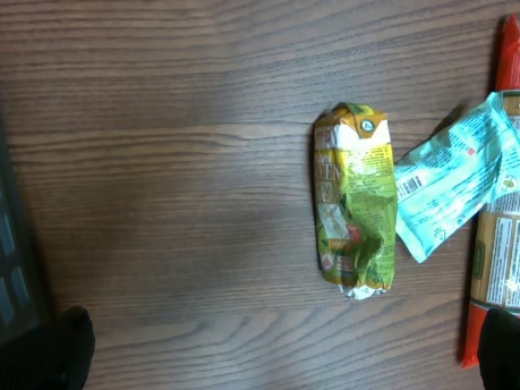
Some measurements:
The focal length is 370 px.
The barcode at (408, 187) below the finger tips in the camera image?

no

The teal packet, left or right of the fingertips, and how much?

right: 5.9 inches

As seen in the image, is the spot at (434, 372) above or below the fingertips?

below

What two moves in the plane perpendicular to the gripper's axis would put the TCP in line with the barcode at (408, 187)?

right: 4.1 inches and down: 2.0 inches

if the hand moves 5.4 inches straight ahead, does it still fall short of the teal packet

yes

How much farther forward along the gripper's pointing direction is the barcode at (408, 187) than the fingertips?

about 7.9 inches

